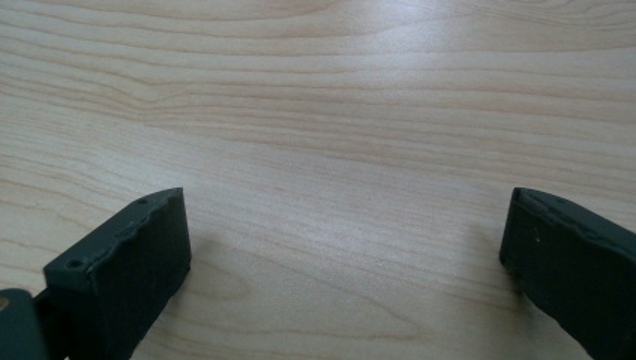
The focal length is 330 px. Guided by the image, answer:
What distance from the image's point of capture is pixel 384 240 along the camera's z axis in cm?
10.0

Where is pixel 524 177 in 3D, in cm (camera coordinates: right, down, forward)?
(7.0, -0.1, 11.0)

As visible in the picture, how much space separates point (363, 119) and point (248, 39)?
0.063m

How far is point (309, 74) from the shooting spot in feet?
0.427

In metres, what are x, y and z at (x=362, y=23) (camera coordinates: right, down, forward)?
(0.020, -0.069, 0.144)

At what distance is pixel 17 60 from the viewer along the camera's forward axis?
0.134 metres

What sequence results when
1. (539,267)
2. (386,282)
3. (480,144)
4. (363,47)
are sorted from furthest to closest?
(363,47)
(480,144)
(386,282)
(539,267)

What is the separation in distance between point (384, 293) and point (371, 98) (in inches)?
2.80

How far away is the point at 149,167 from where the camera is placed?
0.111 m

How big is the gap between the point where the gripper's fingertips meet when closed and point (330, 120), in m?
0.030

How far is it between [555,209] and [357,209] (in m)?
0.052

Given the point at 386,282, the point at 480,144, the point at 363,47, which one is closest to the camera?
the point at 386,282

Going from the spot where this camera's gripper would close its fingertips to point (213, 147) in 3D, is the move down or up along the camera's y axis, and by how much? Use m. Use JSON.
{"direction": "up", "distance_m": 0.018}

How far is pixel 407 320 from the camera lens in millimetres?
90

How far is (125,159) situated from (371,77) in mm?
96

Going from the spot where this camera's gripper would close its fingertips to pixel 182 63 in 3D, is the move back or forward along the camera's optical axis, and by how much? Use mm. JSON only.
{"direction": "forward", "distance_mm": 21}

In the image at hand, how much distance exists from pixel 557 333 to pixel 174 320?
0.105m

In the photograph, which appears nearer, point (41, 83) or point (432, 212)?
point (432, 212)

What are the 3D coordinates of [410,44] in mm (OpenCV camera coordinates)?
(40, -58, 138)

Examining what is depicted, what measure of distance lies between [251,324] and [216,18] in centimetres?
12.8

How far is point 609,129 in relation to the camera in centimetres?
11.9

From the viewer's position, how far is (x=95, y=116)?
12.1cm

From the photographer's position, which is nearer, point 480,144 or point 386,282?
point 386,282

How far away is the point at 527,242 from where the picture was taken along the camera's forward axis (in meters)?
0.075

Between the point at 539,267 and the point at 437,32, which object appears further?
the point at 437,32

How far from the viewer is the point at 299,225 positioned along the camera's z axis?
0.336 ft

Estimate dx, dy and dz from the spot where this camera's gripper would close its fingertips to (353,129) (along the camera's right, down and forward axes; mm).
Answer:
(4, -25, 6)
